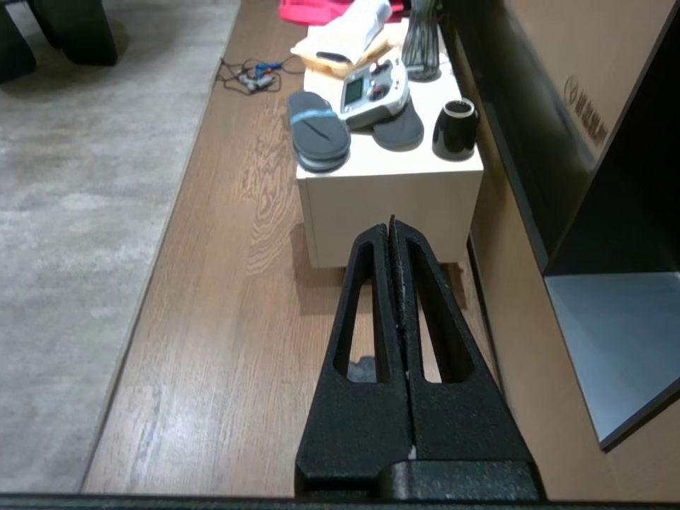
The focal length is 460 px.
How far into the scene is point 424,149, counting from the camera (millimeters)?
Around 956 millimeters.
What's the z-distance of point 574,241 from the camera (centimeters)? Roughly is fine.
Around 71 centimeters.
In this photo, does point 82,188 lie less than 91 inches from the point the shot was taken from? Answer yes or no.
Yes.
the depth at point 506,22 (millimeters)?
Around 985 millimeters.
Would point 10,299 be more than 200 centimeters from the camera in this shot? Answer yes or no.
No.
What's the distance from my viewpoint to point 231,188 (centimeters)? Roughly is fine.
Around 151 centimeters.
